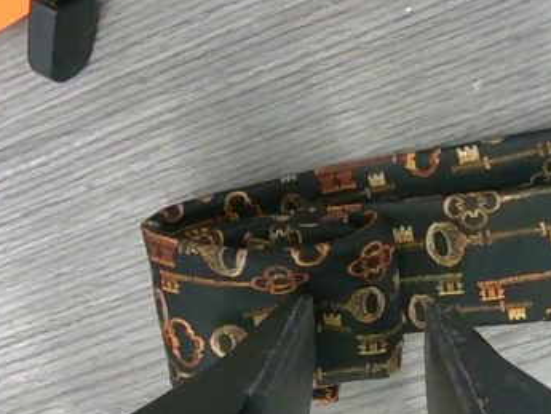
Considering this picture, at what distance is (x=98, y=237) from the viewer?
188 millimetres

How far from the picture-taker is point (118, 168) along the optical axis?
0.18 metres

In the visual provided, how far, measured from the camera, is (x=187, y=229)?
169 mm

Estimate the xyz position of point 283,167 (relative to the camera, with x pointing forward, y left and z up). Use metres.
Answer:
(0.172, -0.002, 0.010)

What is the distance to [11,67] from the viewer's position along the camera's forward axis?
18.5 centimetres

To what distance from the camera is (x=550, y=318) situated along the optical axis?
0.500 feet

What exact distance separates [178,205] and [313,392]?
0.179 feet

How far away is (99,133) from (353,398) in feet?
0.31

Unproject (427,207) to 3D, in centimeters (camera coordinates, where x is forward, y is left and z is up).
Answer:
(15.6, -3.5, 0.0)

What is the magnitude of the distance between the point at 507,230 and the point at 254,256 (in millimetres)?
57

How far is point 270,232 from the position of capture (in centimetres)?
15.9

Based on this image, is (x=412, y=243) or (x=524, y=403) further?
(x=412, y=243)

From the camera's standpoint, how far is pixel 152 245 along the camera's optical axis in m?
0.16

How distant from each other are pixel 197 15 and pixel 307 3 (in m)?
0.03

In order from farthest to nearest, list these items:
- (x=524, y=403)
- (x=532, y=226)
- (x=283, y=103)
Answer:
(x=283, y=103), (x=532, y=226), (x=524, y=403)

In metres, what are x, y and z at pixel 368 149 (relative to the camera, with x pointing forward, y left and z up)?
(0.166, -0.023, 0.014)

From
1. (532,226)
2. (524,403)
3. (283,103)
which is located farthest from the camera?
(283,103)

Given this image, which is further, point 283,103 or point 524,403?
point 283,103

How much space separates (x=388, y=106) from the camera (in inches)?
6.44

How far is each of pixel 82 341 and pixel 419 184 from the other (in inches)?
3.98

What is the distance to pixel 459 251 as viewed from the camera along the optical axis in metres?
0.15

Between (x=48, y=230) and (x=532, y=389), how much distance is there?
0.14 m

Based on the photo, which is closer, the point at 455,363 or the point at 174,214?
the point at 455,363
